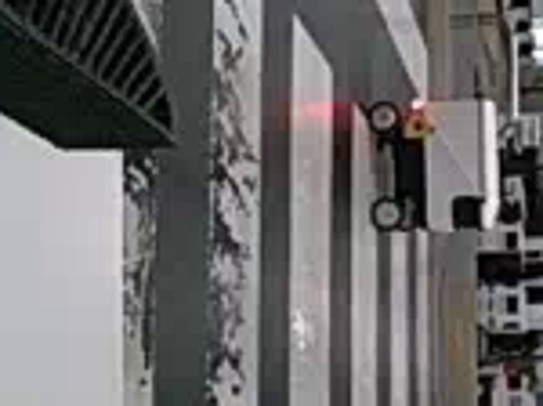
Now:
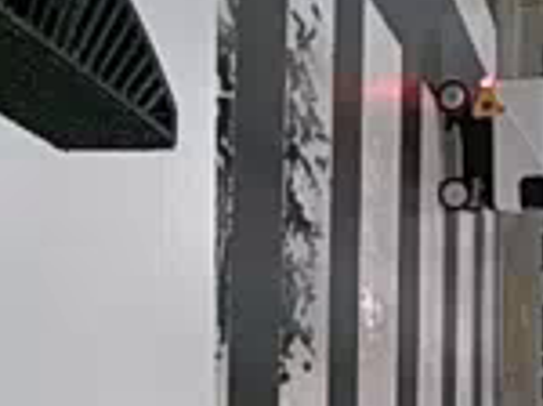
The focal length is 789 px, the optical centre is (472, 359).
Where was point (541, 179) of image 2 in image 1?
[473, 199]
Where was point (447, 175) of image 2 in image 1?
[379, 195]
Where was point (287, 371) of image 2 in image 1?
[215, 395]
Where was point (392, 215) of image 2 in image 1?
[323, 236]
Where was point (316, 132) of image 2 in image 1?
[244, 152]
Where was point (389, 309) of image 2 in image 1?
[320, 331]
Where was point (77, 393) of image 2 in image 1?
out of view
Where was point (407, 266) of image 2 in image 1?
[339, 286]
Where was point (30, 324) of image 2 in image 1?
out of view
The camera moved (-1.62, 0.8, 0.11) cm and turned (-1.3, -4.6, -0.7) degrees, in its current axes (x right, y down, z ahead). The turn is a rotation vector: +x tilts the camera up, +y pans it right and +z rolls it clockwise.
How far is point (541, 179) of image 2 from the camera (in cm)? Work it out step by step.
In image 1: (473, 199)
Lens distortion: small
With the camera's turn undone = (473, 199) rotated by (1.3, 4.6, 0.7) degrees = (539, 180)
Disparity in x = 539 − 541 = -2 px, too small to triangulate
Depth ≈ 440.8 cm
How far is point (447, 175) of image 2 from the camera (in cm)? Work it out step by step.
In image 1: (379, 195)
Lens distortion: small
With the camera's turn undone = (379, 195) rotated by (1.3, 4.6, 0.7) degrees = (445, 177)
Disparity in x = 445 − 447 = -2 px, too small to triangulate
Depth ≈ 474.8 cm
